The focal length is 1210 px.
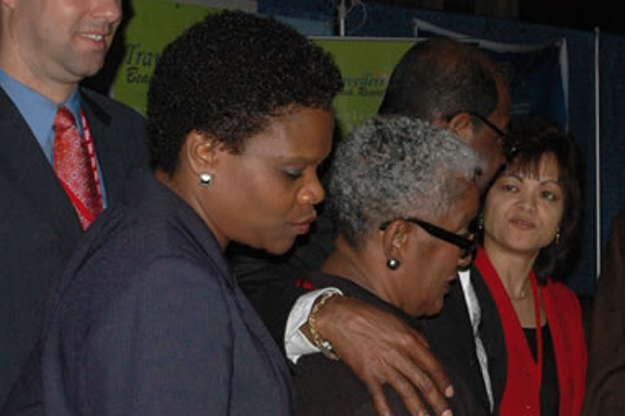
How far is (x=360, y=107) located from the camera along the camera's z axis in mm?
3799

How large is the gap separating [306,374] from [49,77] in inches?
31.0

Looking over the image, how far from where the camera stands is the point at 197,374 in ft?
4.42

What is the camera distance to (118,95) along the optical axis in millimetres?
3358

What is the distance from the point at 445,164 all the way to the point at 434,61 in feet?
2.35

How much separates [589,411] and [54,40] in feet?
5.41

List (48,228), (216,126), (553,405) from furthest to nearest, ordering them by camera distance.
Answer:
(553,405), (48,228), (216,126)

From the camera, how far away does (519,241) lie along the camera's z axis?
310 centimetres

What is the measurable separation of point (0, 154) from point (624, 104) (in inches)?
148

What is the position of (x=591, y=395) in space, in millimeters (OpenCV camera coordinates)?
(709, 478, 3024)

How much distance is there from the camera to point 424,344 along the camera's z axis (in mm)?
1738

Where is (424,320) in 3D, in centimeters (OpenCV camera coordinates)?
(22, 22, 233)

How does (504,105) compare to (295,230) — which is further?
(504,105)

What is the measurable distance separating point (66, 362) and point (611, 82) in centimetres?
417

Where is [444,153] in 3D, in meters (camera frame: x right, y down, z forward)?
(0.21, -0.09, 1.94)

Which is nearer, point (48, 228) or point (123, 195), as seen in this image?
point (123, 195)

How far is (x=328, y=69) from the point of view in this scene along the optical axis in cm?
165

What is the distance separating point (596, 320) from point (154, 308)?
199 cm

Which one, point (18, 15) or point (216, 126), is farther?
point (18, 15)

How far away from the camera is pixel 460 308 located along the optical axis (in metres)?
2.52

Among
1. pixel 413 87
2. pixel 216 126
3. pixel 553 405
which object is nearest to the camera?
pixel 216 126

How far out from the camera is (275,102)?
1569 millimetres

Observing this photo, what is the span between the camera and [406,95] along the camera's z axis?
8.55 ft
